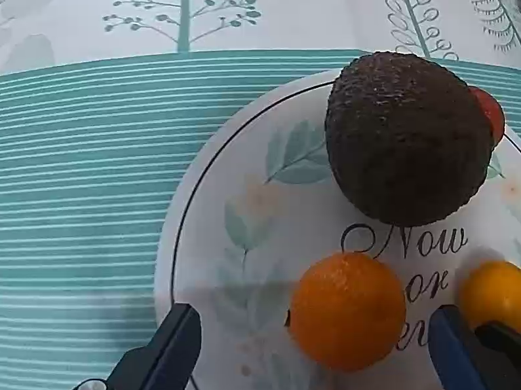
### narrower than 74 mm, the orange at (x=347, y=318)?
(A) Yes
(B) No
(A) Yes

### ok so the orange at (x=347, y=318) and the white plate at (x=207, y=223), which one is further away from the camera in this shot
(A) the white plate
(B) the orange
(A) the white plate

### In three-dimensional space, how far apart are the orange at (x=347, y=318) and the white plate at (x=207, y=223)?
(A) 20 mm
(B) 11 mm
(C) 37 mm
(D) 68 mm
(D) 68 mm

